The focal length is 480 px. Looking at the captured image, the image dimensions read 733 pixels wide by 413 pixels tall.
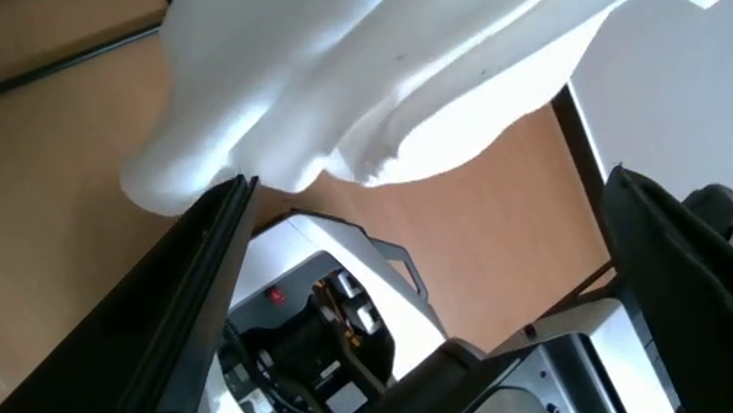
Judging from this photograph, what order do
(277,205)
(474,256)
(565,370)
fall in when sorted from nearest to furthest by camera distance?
(565,370)
(277,205)
(474,256)

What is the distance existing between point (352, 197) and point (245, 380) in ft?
1.759

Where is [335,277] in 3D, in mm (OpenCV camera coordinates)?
(-67, 154, 1052)

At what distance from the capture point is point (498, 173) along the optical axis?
1.490 meters

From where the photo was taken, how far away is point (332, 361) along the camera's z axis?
986 mm

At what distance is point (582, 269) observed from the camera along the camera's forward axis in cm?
165.2

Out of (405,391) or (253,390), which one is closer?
(405,391)

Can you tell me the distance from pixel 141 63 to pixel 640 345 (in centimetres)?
108.2

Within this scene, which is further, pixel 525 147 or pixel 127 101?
pixel 525 147

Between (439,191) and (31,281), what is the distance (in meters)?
0.996

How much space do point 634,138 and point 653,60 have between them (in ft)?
0.842

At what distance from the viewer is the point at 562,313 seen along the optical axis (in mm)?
427

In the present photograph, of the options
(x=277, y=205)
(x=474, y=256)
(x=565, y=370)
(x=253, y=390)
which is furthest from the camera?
(x=474, y=256)

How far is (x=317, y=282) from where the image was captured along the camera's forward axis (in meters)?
1.020

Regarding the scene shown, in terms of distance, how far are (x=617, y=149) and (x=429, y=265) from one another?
2.369 feet

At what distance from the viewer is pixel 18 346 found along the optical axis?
981mm

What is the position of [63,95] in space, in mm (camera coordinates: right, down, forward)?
(-621, -229, 1011)

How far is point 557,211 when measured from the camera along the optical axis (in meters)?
1.597

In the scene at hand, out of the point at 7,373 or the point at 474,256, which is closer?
the point at 7,373

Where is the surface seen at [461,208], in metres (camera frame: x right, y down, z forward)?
(0.289, 0.005, 1.428)

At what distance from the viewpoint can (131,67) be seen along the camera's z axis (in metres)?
1.062

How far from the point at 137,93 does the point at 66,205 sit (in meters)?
0.278

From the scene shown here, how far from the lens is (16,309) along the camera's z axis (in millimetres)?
981
